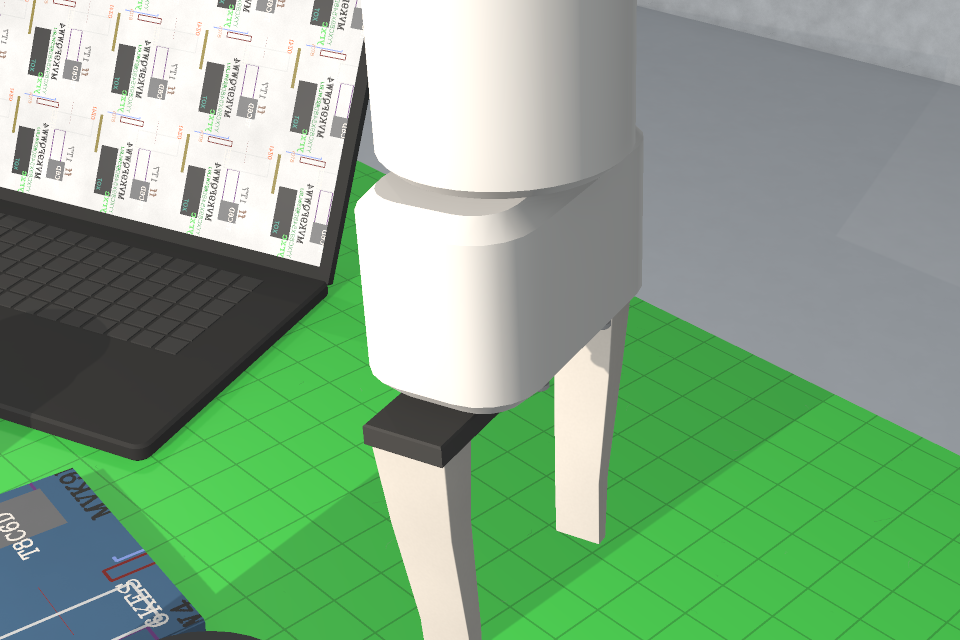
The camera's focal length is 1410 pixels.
> Guess how far the point at column 94, row 158 is from the lens.
1. 42 inches 2. 20 inches 3. 14 inches 4. 29 inches
1
> Check which of the point at column 53, row 384 and the point at column 734, row 103 is farther from the camera.
1. the point at column 734, row 103 2. the point at column 53, row 384
1
> Where along the depth axis is the point at column 332, row 435, counting from the camera?
1. 34 inches 2. 20 inches
1
> How far away does the point at column 186, row 94 sit from the point where this was shot?
1. 41 inches 2. 74 inches
1
